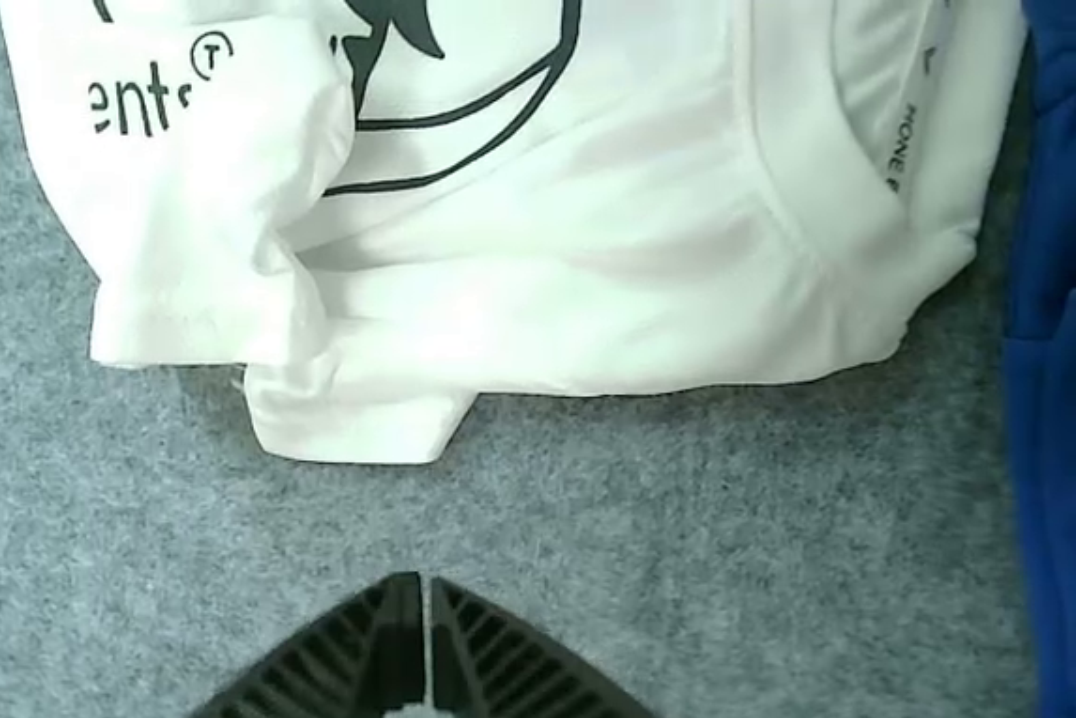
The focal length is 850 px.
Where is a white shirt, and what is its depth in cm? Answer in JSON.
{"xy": [588, 226], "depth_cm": 19.9}
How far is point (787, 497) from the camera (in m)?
0.210
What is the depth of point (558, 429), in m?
0.221
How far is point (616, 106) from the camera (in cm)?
19.6
